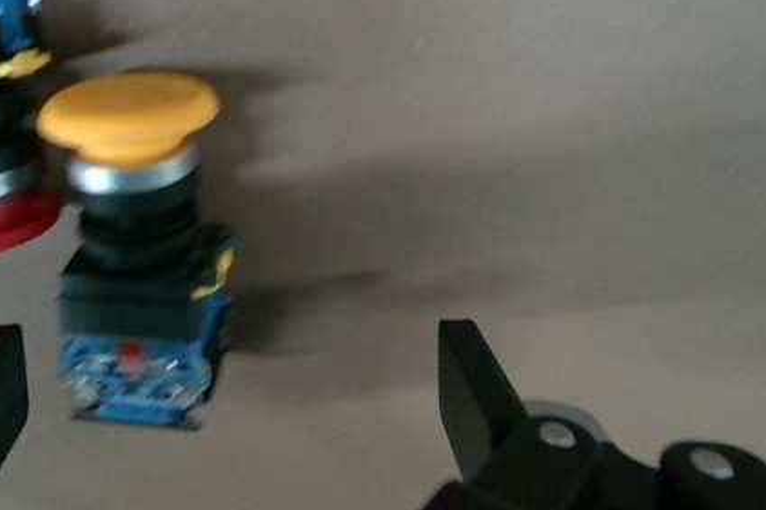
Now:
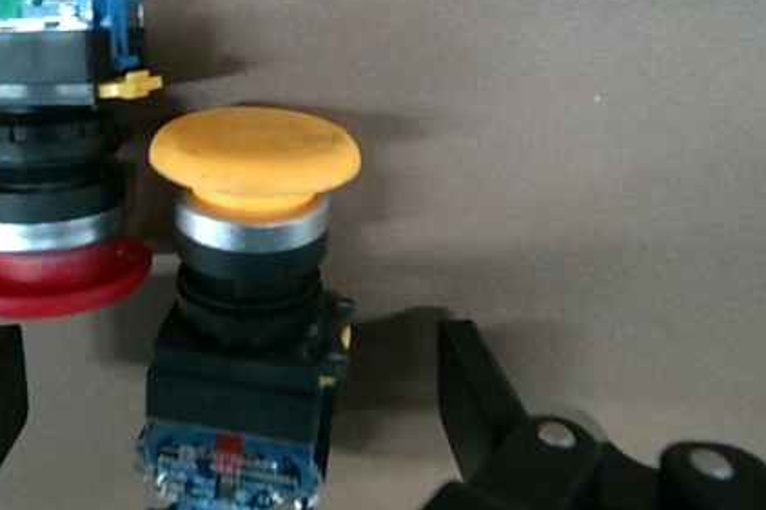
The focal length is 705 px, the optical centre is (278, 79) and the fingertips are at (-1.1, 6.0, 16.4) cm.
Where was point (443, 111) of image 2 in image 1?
[299, 64]
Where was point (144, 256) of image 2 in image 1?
[57, 203]
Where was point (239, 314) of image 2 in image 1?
[125, 242]
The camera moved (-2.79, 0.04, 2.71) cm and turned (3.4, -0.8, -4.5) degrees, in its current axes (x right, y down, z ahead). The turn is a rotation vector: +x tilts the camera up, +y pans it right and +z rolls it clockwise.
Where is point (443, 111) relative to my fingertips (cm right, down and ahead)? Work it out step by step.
In image 1: (299, 64)
Lens distortion: small
Corrected for the turn = (299, 64) rotated by (-3.4, 0.8, 4.5) degrees = (308, 108)
Disparity in x = 308 − 443 = -135 px
Pixels from centre = 308 − 278 = 30 px
Depth = (focal length × move right − pixels from centre × move ahead) / disparity = (705 × (-2.79) − 30 × 2.71) / (-135) = (-1966.95 − 81.3) / (-135) = -2048.25 / (-135) = 15.2 cm
Right of the camera = (x − centre x) × depth / focal length = (443 − 278) × 15.2 / 705 = 3.6 cm
Down from the camera = (y − centre y) × depth / focal length = (111 − 79) × 15.2 / 705 = 0.7 cm
Offset = (right, down, depth) − fingertips = (3.6, 0.7, 15.2) − (-1.1, 6.0, 16.4) = (4.7, -5.3, -1.2) cm
Would closing now pinch that exact spot? no
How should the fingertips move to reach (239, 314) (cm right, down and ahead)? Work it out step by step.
In image 1: (125, 242)
Lens distortion: small
Corrected for the turn = (125, 242) rotated by (-3.4, 0.8, 4.5) degrees = (119, 274)
Disparity in x = 119 − 239 = -120 px
Pixels from centre = 119 − 278 = -159 px
Depth = (focal length × move right − pixels from centre × move ahead) / disparity = (705 × (-2.79) − (-159) × 2.71) / (-120) = (-1966.95 − (-430.89)) / (-120) = -1536.06 / (-120) = 12.8 cm
Right of the camera = (x − centre x) × depth / focal length = (239 − 278) × 12.8 / 705 = -0.7 cm
Down from the camera = (y − centre y) × depth / focal length = (314 − 79) × 12.8 / 705 = 4.3 cm
Offset = (right, down, depth) − fingertips = (-0.7, 4.3, 12.8) − (-1.1, 6.0, 16.4) = (0.4, -1.7, -3.6) cm
Would closing now pinch that exact spot? no
